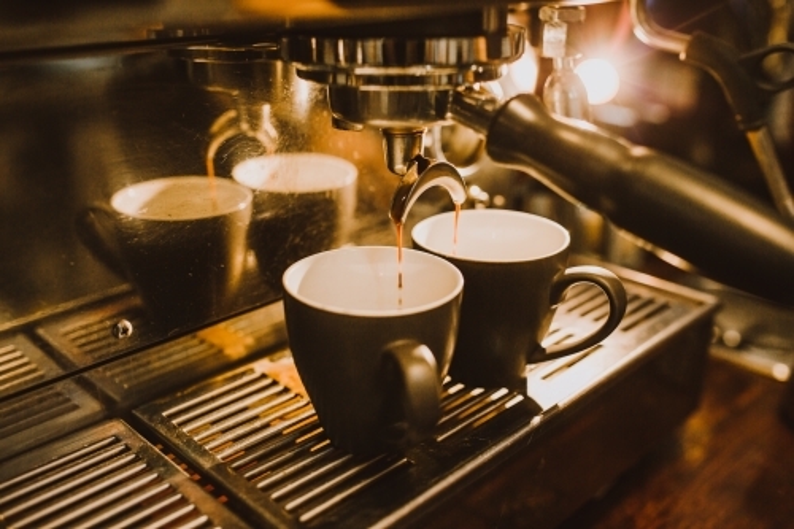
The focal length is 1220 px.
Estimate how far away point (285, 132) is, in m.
0.648
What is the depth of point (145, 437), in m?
0.604
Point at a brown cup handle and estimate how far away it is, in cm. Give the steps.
Location: (410, 393)
Edge pixels: (408, 445), (410, 340)
Apparent size = √((410 - 408)² + (445 - 340)²) = 105 px
True size ≈ 4.5 cm
Distance from the camera = focal length · true size / apparent size = 1220 · 4.5 / 105 = 52.3 cm
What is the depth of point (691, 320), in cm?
71.0
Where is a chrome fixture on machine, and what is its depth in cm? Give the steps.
Location: (400, 78)
Edge pixels: (299, 75), (521, 53)
Apparent size = √((521 - 299)² + (75 - 53)²) = 223 px
True size ≈ 9.5 cm
Distance from the camera = focal length · true size / apparent size = 1220 · 9.5 / 223 = 52.0 cm
